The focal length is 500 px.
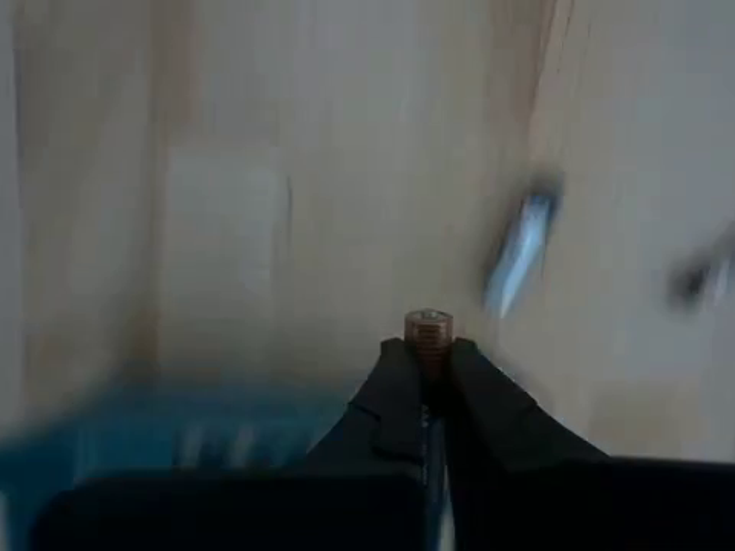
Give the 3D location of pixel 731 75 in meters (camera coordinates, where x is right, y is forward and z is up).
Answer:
(0.139, 0.189, 0.077)

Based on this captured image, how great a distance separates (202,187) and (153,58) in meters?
0.05

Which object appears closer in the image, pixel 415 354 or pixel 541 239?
pixel 415 354

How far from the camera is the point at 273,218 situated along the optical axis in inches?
7.40

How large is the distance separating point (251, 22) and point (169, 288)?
0.10 meters

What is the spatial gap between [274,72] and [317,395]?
12.3cm

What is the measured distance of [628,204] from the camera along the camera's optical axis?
19.5 cm

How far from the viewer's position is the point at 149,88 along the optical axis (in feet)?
0.58

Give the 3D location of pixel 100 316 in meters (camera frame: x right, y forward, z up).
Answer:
(-0.102, 0.190, -0.016)

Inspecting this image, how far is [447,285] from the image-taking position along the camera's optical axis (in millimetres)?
196

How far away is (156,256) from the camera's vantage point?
18.8 cm

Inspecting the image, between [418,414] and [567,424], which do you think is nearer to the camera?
[418,414]

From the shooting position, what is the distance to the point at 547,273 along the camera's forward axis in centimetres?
19.8

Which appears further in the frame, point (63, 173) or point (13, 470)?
point (63, 173)

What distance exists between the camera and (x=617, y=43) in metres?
0.18

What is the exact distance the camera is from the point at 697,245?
20.0cm

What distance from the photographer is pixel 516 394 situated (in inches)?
3.07

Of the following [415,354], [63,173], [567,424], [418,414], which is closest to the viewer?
[418,414]

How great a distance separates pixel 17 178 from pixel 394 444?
18.4cm

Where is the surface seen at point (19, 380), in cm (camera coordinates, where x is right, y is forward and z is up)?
(-13.5, 19.3, -4.1)

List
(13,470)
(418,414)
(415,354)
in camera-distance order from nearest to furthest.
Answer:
(418,414) < (415,354) < (13,470)

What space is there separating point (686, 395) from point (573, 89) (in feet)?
0.45
